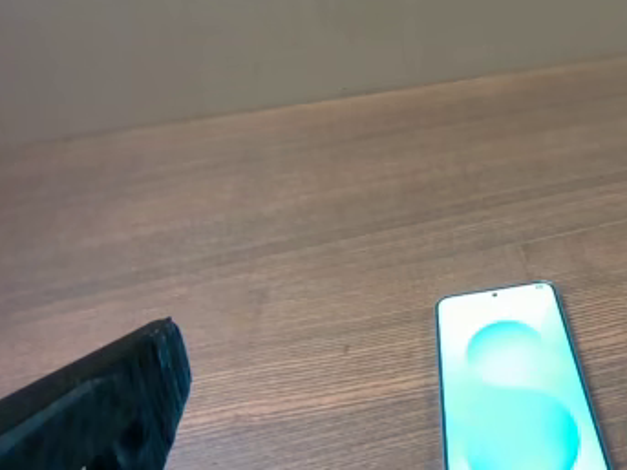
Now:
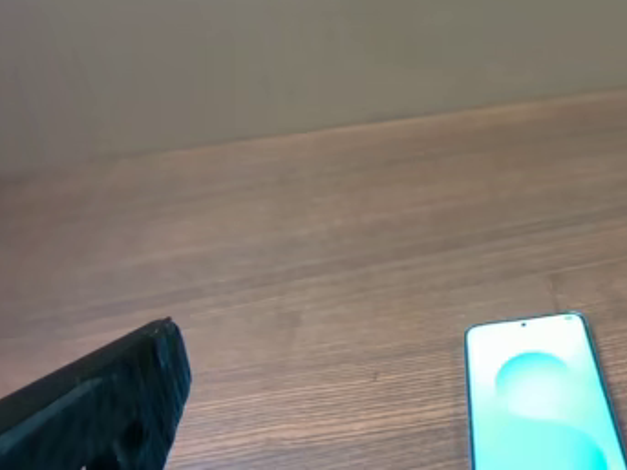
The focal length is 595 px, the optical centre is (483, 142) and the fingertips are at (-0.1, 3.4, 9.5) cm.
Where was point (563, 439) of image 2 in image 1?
[534, 405]
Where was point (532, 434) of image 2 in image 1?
[504, 402]
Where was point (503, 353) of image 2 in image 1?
[474, 324]
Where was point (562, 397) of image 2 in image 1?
[533, 365]
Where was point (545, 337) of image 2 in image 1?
[516, 307]
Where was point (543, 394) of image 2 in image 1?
[515, 362]
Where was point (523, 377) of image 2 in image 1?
[495, 346]
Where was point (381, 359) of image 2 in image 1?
[351, 333]
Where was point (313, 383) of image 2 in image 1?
[282, 358]
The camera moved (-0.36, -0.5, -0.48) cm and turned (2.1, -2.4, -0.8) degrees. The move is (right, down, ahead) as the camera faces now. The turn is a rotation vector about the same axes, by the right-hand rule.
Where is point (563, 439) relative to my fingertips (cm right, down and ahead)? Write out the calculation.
Same point in image 1: (534, 405)
Lens distortion: small
With the camera's turn undone = (534, 405) rotated by (-2.1, 2.4, 0.8) degrees = (556, 434)
Shift in x = 556 - 563 = -7 px, too small to triangulate
Estimated depth ~ 27.4 cm
Right of the camera = (x - centre x) * depth / focal length = (563 - 483) * 27.4 / 595 = 3.7 cm
Down from the camera = (y - centre y) * depth / focal length = (439 - 142) * 27.4 / 595 = 13.7 cm
From the fingertips = (right, down, depth) - fingertips = (3.7, 13.7, 27.4) - (-0.1, 3.4, 9.5) = (3.8, 10.3, 17.9) cm
Would the fingertips close on that exact spot? no
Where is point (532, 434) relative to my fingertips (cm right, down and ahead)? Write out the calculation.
Same point in image 1: (504, 402)
Lens distortion: small
With the camera's turn undone = (504, 402) rotated by (-2.1, 2.4, 0.8) degrees = (526, 429)
Shift in x = 526 - 532 = -6 px, too small to triangulate
Estimated depth ~ 27.9 cm
Right of the camera = (x - centre x) * depth / focal length = (532 - 483) * 27.9 / 595 = 2.3 cm
Down from the camera = (y - centre y) * depth / focal length = (434 - 142) * 27.9 / 595 = 13.7 cm
From the fingertips = (right, down, depth) - fingertips = (2.3, 13.7, 27.9) - (-0.1, 3.4, 9.5) = (2.4, 10.3, 18.4) cm
Would the fingertips close on that exact spot? no
